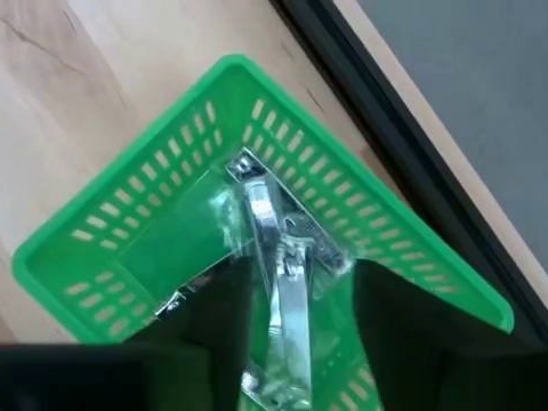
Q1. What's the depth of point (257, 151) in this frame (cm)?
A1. Point (257, 151) sits about 17.8 centimeters away.

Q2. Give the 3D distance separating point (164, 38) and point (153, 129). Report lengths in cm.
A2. Around 9.1 centimeters, point to point.

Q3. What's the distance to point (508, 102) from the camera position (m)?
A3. Roughly 0.850 meters.

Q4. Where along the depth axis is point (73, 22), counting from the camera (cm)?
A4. Depth: 19.3 centimeters.

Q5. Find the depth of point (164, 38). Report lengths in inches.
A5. It's about 7.8 inches away.

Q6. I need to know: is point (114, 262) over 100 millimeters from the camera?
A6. yep

